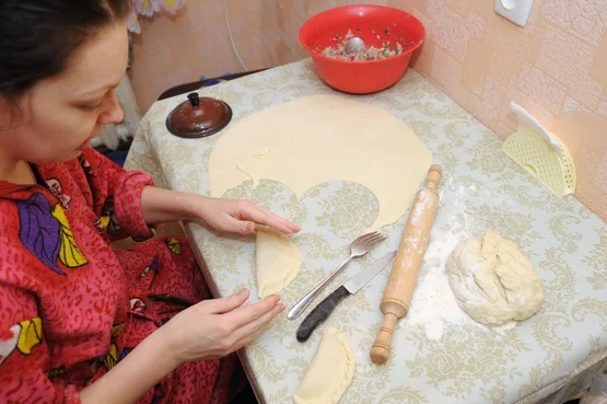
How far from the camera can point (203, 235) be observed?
2.77 feet

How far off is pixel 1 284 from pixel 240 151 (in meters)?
0.53

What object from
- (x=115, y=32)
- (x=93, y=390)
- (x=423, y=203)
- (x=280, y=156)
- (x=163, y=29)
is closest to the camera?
(x=115, y=32)

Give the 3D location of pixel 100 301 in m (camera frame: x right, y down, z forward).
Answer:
(-0.31, 0.15, 0.71)

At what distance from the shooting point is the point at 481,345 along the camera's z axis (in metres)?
0.63

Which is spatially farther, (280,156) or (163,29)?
(163,29)

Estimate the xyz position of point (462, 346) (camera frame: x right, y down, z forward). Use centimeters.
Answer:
(22, 20, 63)

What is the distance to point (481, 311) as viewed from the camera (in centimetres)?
65

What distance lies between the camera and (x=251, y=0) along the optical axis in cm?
211

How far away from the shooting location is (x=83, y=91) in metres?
0.55

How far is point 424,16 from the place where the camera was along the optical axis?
1075mm

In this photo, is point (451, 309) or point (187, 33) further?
point (187, 33)

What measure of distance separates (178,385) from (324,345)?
0.34 metres

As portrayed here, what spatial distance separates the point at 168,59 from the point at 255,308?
1757mm

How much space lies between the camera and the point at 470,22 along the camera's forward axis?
95cm

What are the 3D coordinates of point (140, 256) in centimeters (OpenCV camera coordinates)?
(-35, 12, 101)

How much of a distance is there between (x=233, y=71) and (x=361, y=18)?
1281 millimetres

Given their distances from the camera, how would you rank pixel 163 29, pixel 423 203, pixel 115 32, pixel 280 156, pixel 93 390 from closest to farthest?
pixel 115 32 → pixel 93 390 → pixel 423 203 → pixel 280 156 → pixel 163 29

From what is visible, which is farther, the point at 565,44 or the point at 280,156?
the point at 280,156

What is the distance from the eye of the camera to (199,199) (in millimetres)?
853

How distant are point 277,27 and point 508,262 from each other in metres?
1.65

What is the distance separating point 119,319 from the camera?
817mm

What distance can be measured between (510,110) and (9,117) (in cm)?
85
